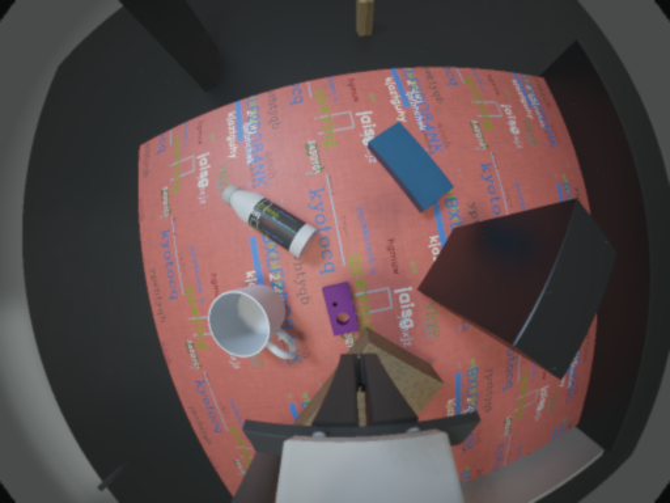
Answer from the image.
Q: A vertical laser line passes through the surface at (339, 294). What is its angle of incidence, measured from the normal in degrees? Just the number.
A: 1
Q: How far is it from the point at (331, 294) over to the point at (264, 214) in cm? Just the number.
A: 14
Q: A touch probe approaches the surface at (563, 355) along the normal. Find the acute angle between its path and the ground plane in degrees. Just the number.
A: 90
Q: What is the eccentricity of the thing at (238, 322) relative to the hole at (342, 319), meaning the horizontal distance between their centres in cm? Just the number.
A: 12
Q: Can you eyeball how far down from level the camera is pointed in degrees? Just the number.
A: 86
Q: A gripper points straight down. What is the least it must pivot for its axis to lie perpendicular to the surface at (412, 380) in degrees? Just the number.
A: 0
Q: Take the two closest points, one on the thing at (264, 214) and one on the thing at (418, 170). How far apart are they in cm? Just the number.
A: 13
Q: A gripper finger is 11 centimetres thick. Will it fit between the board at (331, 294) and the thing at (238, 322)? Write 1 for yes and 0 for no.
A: 0
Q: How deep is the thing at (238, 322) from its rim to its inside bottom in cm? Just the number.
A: 8
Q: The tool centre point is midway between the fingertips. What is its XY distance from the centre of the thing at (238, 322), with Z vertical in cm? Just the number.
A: 14
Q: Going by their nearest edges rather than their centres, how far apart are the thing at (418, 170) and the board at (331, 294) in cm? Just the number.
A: 14
